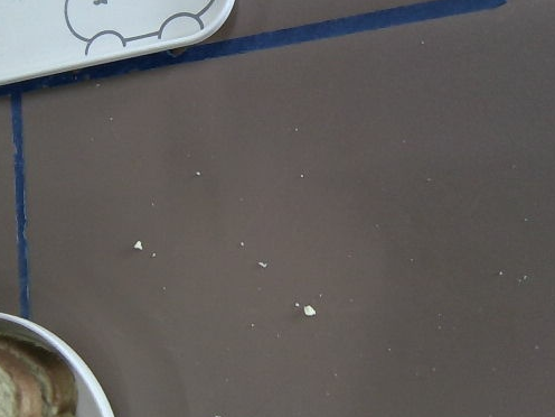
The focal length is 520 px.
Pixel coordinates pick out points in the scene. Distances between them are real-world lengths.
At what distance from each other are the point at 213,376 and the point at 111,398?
0.08 metres

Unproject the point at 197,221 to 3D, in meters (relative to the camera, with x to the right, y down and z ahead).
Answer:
(-0.051, 0.008, 0.327)

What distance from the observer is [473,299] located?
0.28m

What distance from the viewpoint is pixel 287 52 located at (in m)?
0.31

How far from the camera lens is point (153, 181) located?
33.6 centimetres

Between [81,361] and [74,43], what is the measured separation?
212mm

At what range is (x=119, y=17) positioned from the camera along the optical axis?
0.34 meters

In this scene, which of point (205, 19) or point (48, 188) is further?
point (48, 188)

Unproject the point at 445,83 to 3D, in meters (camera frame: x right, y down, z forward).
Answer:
(0.091, -0.067, 0.278)

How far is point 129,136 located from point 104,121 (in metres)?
0.02

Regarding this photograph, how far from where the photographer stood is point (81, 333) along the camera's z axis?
0.36m

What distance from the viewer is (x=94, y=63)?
342 millimetres

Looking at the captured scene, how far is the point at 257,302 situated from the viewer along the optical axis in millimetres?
314

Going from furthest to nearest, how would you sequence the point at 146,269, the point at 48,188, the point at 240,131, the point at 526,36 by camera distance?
the point at 48,188
the point at 146,269
the point at 240,131
the point at 526,36

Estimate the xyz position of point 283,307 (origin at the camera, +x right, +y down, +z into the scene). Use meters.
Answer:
(0.004, 0.059, 0.309)

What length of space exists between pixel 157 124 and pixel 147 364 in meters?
0.16

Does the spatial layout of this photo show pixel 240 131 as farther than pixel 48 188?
No

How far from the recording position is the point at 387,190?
0.29 metres

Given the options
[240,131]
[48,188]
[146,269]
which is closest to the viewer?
[240,131]

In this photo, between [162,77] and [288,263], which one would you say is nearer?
[288,263]

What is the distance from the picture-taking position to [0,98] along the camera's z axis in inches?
14.80

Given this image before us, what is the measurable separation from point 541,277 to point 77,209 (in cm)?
28.9

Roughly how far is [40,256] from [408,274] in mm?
253
